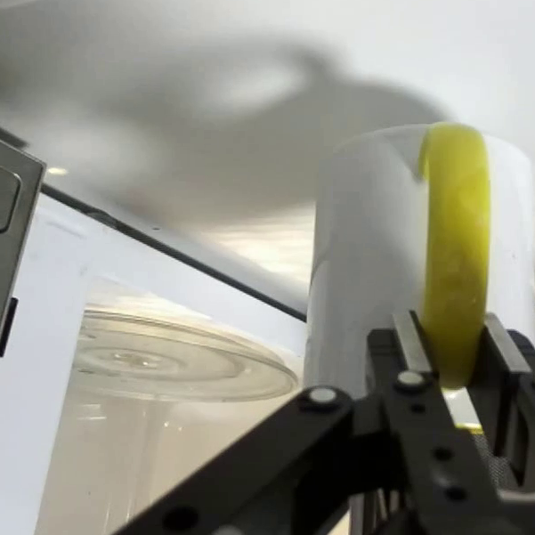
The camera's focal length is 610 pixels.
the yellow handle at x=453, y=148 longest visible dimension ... 2.8 inches.
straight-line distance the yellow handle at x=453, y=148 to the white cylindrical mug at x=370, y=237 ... 1.4 inches.
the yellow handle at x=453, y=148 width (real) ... 0.6 inches.
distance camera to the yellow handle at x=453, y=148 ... 6.4 inches.
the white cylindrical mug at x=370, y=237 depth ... 7.1 inches.
